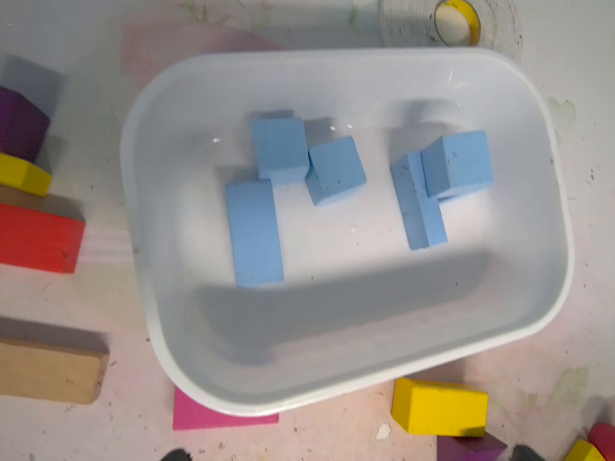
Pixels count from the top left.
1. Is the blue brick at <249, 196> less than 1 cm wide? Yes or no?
No.
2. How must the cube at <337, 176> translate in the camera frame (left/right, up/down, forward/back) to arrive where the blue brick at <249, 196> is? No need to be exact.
5 cm to the left, 1 cm down and 0 cm back.
